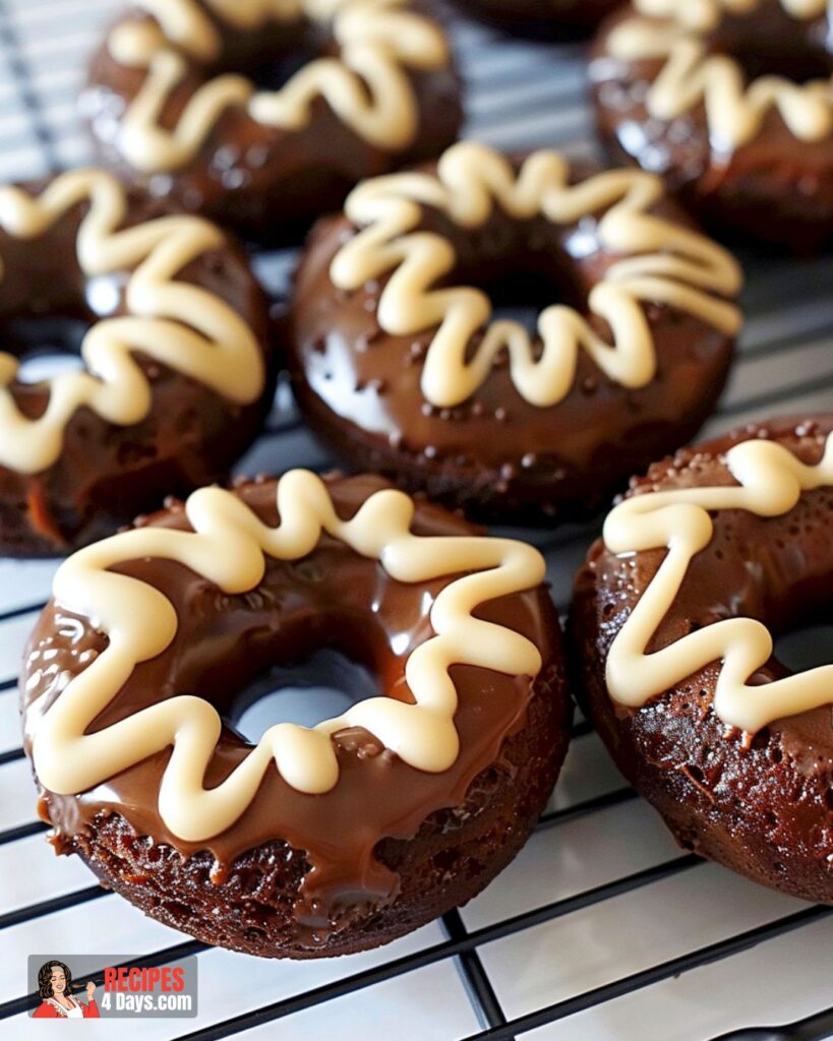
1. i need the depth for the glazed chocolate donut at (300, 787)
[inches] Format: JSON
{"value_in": 10.3}
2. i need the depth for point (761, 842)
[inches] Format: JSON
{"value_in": 10.6}
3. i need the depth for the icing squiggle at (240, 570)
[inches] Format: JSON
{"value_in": 11.3}
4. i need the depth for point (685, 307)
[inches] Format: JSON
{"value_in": 12.9}
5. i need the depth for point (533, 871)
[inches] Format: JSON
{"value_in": 11.7}
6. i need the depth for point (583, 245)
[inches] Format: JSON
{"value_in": 13.5}
